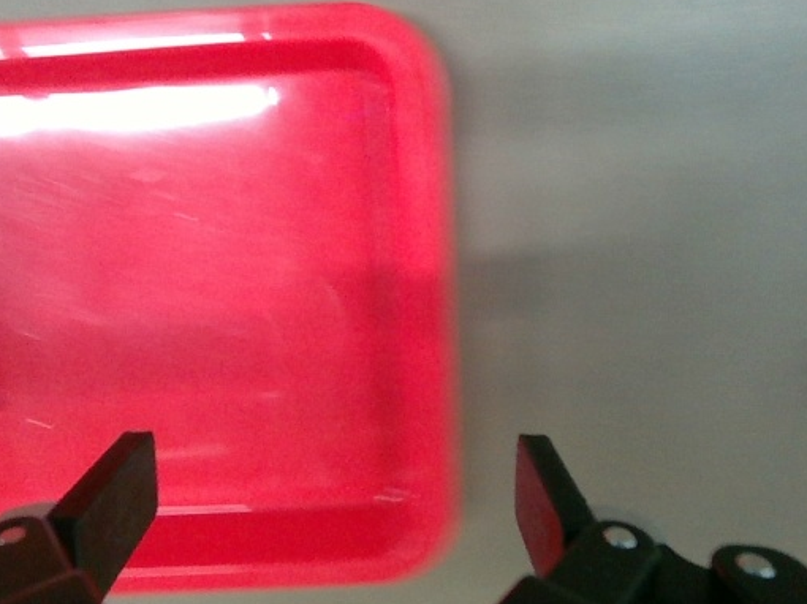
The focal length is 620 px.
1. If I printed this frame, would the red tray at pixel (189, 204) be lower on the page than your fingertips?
no
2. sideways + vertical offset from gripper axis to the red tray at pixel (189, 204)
0.075 m to the left, then 0.068 m up
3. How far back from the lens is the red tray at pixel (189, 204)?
0.280 m
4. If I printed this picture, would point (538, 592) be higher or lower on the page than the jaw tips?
lower
